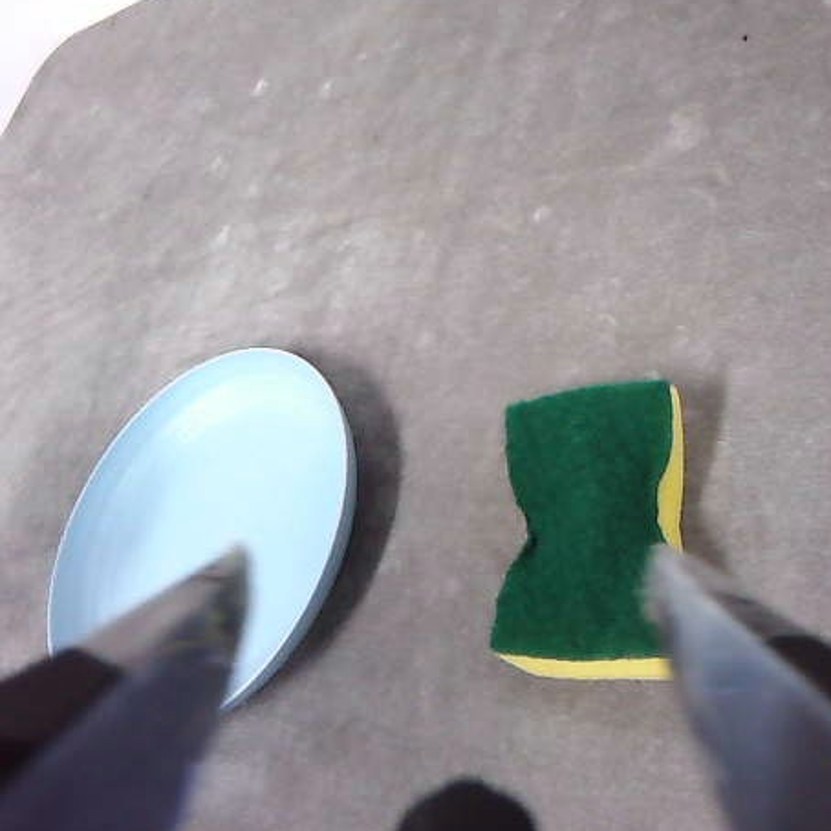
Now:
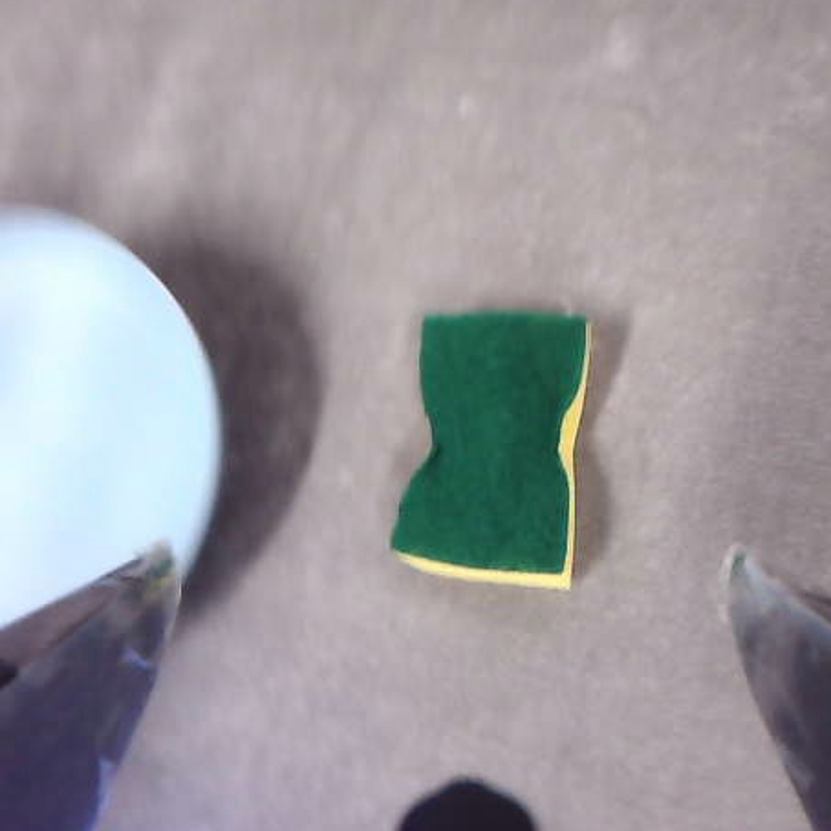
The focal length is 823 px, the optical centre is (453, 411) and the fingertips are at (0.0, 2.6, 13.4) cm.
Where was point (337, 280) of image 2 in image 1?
[433, 395]
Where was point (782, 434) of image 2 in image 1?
out of view
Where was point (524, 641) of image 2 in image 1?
[654, 747]
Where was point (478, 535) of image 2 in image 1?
[578, 622]
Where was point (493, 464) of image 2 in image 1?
[586, 543]
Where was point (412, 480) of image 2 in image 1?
[508, 573]
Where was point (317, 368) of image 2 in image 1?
[419, 483]
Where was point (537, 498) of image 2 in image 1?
[637, 574]
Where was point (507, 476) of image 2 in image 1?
[602, 554]
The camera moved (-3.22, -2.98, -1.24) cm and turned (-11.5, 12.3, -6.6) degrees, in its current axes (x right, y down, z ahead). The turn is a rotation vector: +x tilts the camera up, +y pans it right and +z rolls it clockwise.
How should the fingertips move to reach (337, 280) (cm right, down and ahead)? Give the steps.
In image 1: (433, 395)
Lens distortion: small
With the camera's turn undone = (433, 395) rotated by (11.5, -12.3, 6.6) degrees = (261, 211)
Disparity in x = 261 - 337 = -76 px
Pixels from centre = 261 - 453 = -192 px
Depth = (focal length * move right - pixels from centre * move ahead) / disparity = (823 * (-3.22) - (-192) * (-1.24)) / (-76) = (-2650.06 - 238.08) / (-76) = -2888.14 / (-76) = 38.0 cm
Right of the camera = (x - centre x) * depth / focal length = (337 - 453) * 38.0 / 823 = -5.4 cm
Down from the camera = (y - centre y) * depth / focal length = (280 - 411) * 38.0 / 823 = -6.0 cm
Offset = (right, down, depth) - fingertips = (-5.4, -6.0, 38.0) - (0.0, 2.6, 13.4) = (-5.4, -8.6, 24.6) cm
If I closed now, would that point be between the fingertips? no
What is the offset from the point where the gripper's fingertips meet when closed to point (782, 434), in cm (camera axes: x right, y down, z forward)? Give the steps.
In image 1: out of view, so can't triangulate
Depth ≈ 30.3 cm
Right of the camera = (x - centre x) * depth / focal length = (782 - 453) * 30.3 / 823 = 12.1 cm
Down from the camera = (y - centre y) * depth / focal length = (434 - 411) * 30.3 / 823 = 0.8 cm
Offset = (right, down, depth) - fingertips = (12.1, 0.8, 30.3) - (0.0, 2.6, 13.4) = (12.1, -1.8, 16.9) cm
If I closed now, would that point be between the fingertips? no
